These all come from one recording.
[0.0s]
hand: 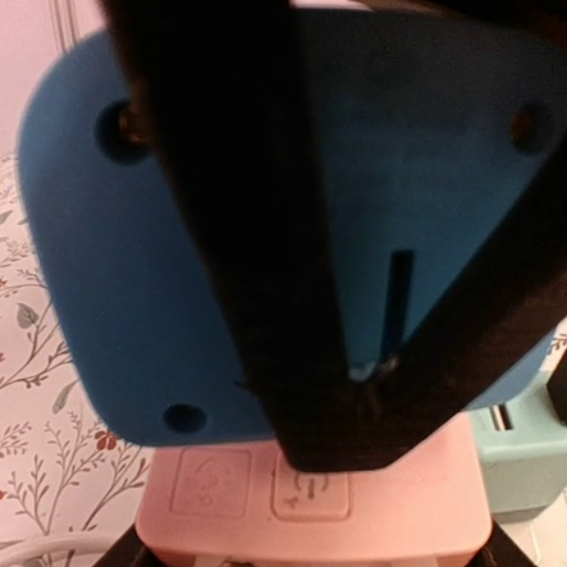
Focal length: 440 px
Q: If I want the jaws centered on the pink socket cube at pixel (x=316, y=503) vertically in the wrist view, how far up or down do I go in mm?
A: 30 millimeters up in the wrist view.
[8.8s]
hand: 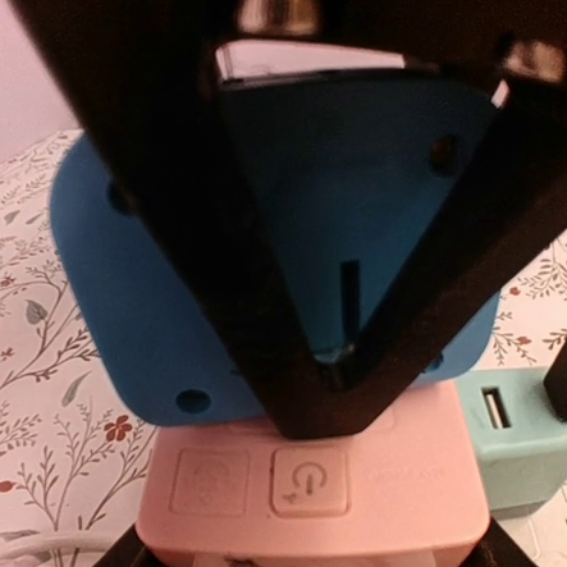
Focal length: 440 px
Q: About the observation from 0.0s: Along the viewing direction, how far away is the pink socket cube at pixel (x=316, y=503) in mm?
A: Around 63 millimeters.
